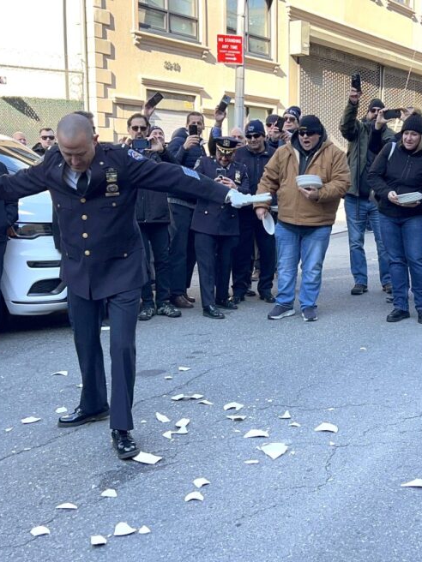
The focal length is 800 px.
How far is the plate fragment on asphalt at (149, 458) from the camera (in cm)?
433.2
